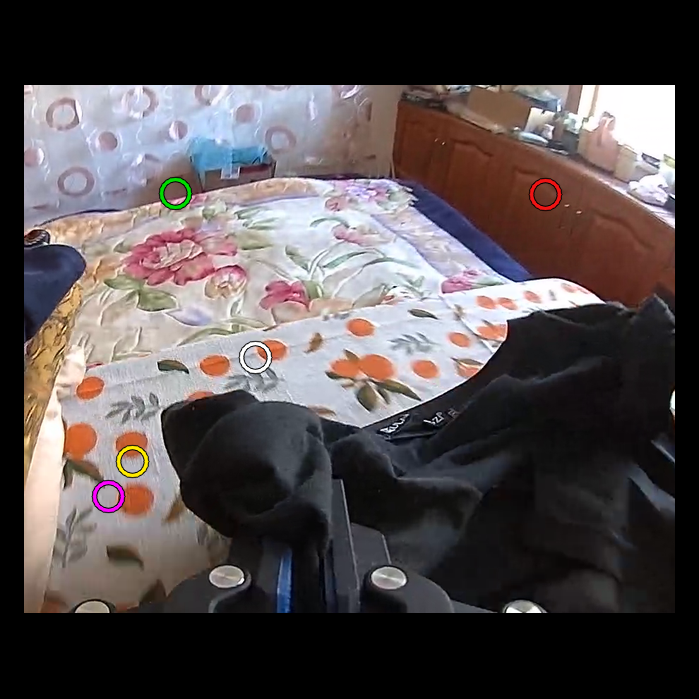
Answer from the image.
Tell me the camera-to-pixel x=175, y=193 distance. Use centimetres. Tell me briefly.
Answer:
Pixel x=175, y=193 appears at a camera distance of 173.9 cm.
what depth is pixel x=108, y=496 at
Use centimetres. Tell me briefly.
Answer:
Along the camera's viewing axis, pixel x=108, y=496 is 19.7 cm out.
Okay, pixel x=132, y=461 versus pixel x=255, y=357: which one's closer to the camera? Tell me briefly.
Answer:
Of pixel x=132, y=461 and pixel x=255, y=357, the one in front from the camera's view is pixel x=132, y=461.
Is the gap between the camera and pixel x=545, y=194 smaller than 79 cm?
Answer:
No
